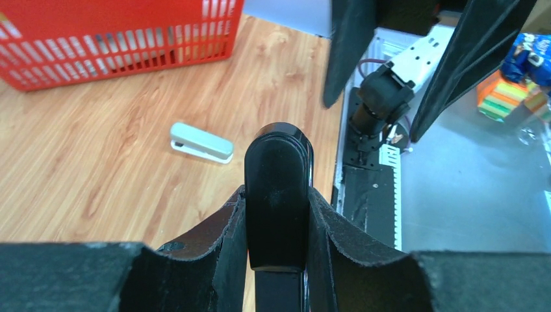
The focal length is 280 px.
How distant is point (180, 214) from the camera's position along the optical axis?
17.07 inches

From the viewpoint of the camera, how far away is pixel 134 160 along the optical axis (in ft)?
1.505

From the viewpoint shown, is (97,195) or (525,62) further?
(525,62)

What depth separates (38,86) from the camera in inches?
18.47

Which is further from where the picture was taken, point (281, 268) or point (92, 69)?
point (92, 69)

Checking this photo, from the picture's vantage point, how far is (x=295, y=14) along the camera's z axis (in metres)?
0.718

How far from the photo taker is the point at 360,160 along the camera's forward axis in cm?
53.7

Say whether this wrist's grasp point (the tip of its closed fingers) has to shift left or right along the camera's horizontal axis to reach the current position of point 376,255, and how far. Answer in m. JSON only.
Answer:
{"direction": "right", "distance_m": 0.024}

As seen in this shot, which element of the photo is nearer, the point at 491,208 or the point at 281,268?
the point at 281,268

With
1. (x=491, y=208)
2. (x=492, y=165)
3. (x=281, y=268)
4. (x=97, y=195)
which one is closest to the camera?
(x=281, y=268)

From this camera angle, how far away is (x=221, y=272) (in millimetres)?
66

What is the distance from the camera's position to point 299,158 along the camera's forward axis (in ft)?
0.372

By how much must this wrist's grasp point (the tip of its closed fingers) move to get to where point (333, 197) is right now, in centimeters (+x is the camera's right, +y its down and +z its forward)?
(9.5, 5.1, 35.0)

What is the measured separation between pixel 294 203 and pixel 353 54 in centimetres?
12.3

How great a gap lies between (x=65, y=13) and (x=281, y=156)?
1.445ft

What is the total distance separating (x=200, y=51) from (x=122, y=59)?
0.452 ft

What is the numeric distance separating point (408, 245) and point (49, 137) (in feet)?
2.038

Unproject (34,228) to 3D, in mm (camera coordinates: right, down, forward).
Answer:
(-342, 97, 385)

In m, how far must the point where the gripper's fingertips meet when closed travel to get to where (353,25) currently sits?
0.112

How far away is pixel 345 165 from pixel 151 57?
409 mm

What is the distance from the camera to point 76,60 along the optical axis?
451 millimetres

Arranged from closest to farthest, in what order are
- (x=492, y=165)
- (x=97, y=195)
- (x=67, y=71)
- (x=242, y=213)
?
(x=242, y=213) → (x=97, y=195) → (x=67, y=71) → (x=492, y=165)

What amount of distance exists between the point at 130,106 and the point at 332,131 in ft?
1.253

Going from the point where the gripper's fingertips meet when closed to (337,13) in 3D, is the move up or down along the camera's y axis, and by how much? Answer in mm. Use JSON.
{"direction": "up", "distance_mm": 103}

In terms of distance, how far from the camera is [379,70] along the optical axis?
1.508 ft

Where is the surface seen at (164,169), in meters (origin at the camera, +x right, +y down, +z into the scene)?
(-0.192, 0.018, 0.462)

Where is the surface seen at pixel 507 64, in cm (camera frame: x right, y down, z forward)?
(51.9, -21.7, 63.6)
